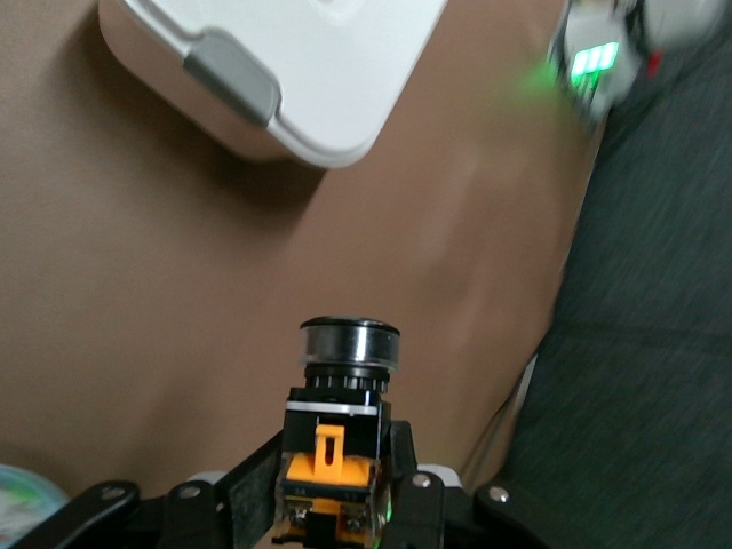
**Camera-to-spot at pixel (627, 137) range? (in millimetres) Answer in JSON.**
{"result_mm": 977}

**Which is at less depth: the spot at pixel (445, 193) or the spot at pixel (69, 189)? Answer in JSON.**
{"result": "spot at pixel (69, 189)"}

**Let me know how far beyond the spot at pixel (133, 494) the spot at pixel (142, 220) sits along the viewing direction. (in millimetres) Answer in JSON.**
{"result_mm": 300}

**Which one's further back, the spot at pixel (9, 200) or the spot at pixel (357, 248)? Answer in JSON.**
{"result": "spot at pixel (357, 248)"}

